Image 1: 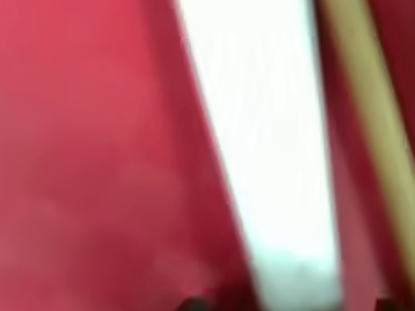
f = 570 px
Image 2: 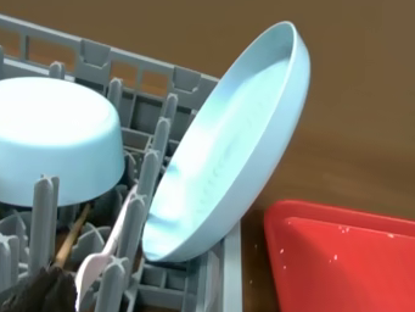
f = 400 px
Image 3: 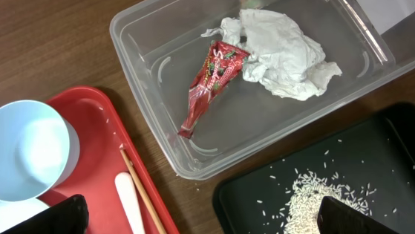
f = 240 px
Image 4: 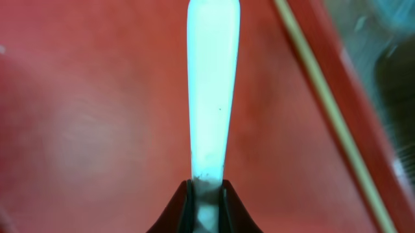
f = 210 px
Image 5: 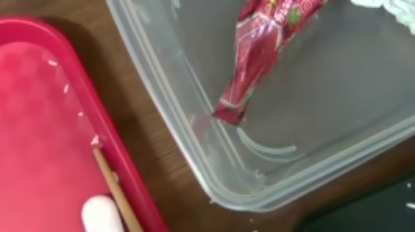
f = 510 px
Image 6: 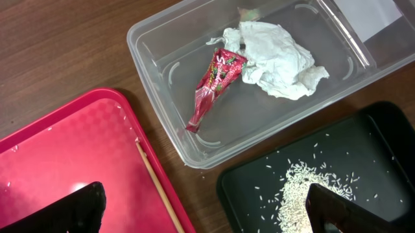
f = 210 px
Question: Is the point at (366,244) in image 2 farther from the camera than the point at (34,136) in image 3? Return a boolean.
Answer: True

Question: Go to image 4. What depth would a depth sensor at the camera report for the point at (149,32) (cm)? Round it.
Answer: 15

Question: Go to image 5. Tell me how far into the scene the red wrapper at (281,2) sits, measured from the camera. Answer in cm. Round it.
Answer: 31

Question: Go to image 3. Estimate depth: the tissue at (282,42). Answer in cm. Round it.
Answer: 27

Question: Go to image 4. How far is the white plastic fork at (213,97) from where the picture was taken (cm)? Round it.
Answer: 9

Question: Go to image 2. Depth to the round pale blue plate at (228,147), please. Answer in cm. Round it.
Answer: 30

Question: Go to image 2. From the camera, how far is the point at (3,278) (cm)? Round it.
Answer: 20

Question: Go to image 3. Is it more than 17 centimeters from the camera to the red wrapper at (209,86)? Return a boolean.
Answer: True

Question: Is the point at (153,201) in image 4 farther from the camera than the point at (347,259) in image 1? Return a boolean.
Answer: True

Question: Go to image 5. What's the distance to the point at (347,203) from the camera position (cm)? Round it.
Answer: 31

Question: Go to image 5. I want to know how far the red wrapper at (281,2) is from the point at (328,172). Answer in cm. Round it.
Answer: 13

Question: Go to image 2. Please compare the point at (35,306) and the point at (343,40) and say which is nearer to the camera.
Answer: point at (35,306)

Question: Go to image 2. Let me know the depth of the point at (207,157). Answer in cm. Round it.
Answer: 33

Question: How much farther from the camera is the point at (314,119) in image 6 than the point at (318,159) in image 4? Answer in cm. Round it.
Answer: 16

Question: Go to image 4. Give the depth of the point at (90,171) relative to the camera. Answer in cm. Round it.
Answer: 16

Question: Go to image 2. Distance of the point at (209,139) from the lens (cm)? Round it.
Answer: 33

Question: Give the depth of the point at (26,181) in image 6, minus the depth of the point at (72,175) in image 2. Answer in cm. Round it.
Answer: 4

